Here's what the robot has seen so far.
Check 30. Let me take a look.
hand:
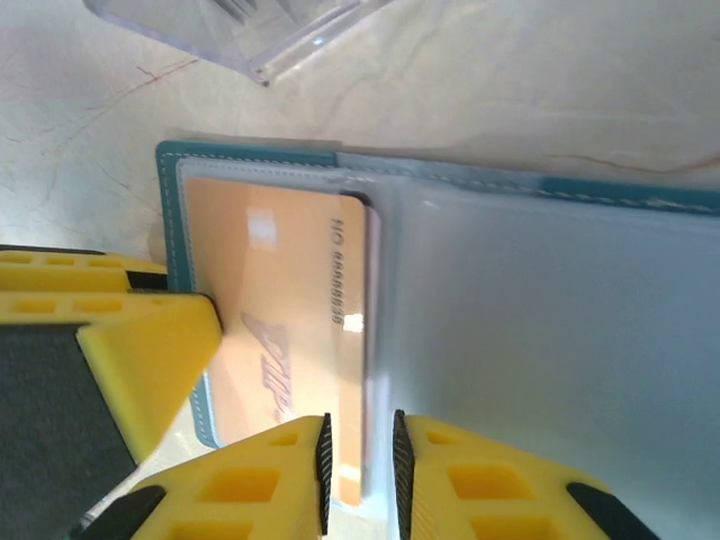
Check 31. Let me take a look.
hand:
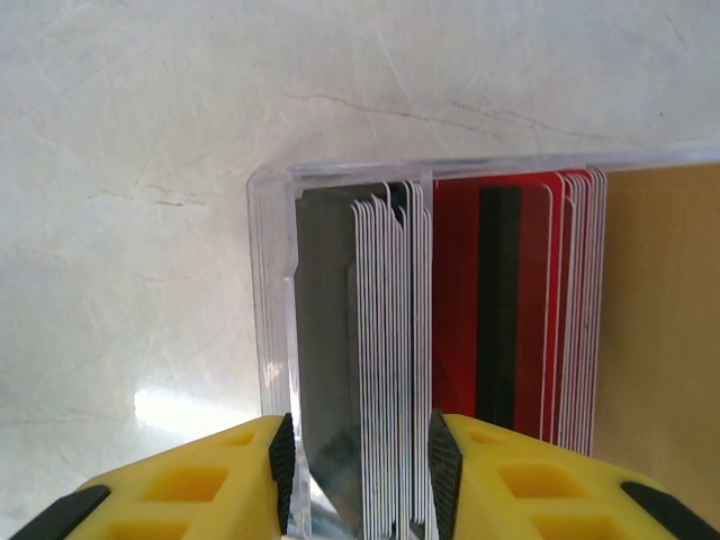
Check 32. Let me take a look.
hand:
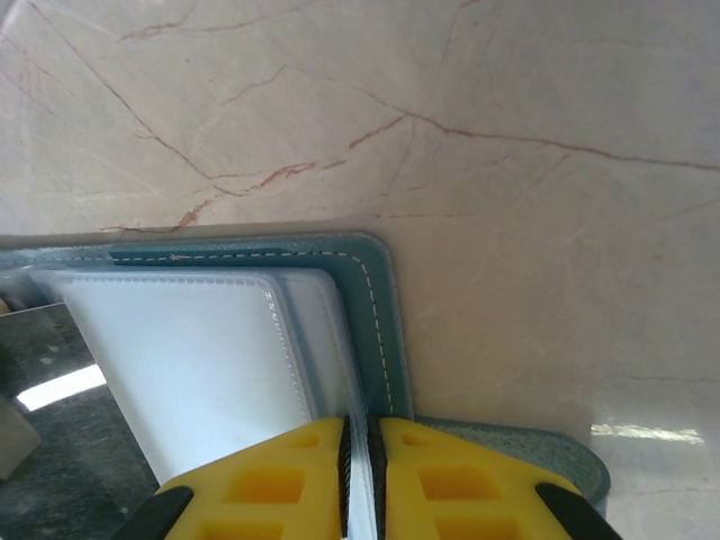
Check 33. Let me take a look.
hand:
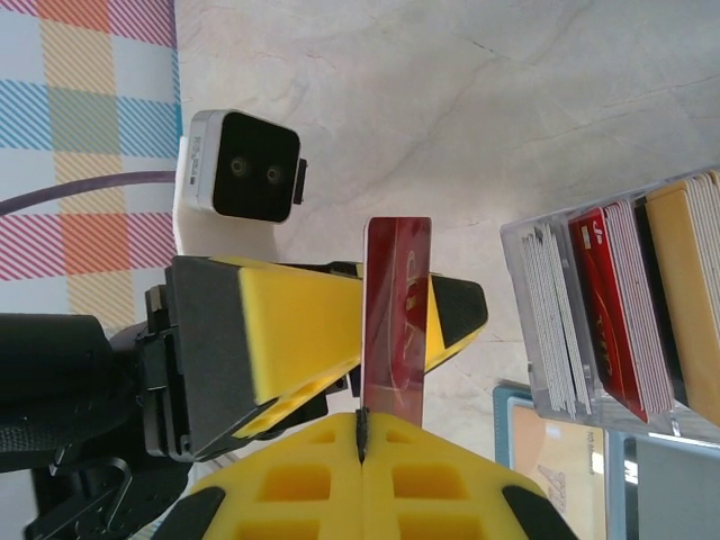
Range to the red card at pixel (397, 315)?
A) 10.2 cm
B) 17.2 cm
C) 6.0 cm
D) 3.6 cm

A

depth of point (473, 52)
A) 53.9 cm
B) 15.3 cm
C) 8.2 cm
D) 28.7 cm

D

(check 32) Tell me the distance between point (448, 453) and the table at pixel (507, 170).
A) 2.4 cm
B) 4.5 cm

B

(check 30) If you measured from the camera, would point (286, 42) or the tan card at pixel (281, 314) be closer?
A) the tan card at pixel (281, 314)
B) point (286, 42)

B

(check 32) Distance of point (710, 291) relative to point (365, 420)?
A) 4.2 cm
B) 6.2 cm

B

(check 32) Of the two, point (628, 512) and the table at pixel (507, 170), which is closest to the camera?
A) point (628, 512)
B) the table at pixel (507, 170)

B

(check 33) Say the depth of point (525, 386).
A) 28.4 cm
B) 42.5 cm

A

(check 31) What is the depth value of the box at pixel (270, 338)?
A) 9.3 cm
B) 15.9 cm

B

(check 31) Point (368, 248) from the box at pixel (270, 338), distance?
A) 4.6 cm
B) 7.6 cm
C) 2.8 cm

B

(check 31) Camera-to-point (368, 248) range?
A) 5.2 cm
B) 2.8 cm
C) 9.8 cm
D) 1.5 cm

C

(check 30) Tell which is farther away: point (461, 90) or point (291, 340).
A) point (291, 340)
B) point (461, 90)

A

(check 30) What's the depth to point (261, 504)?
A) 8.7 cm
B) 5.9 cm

B

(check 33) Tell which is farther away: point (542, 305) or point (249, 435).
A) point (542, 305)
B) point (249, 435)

A

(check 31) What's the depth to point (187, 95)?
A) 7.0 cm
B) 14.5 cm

B

